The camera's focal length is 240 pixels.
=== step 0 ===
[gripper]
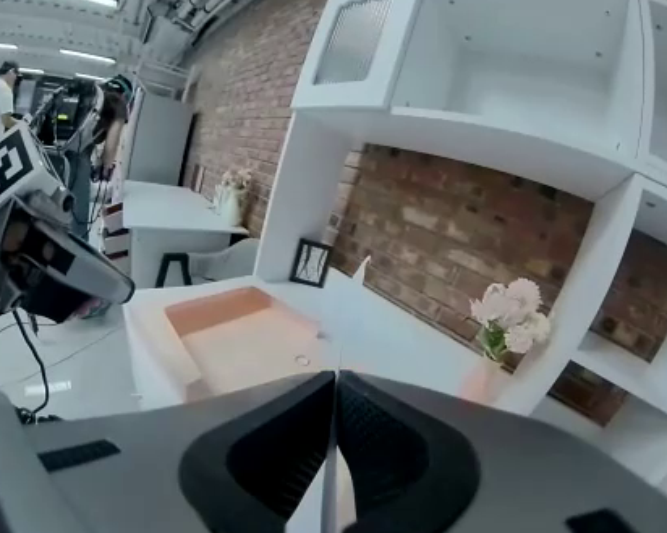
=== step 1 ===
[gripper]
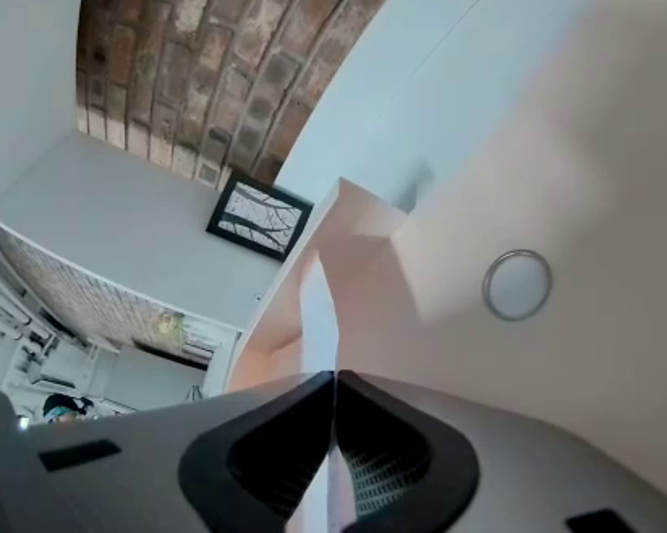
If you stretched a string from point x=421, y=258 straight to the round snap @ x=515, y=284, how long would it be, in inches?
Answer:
about 2.3 in
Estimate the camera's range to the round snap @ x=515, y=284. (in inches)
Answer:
about 3.3 in
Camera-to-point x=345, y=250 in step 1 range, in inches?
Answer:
about 6.4 in
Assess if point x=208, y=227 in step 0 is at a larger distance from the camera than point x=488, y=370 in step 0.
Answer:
yep
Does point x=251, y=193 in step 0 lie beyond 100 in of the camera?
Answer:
nope
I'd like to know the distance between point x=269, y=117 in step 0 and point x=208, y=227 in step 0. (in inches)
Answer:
about 27.1 in
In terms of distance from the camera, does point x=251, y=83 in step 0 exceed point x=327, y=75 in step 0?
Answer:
yep
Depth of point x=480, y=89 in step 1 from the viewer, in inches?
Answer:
about 5.2 in
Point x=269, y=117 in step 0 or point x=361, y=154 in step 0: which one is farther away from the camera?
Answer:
point x=269, y=117 in step 0
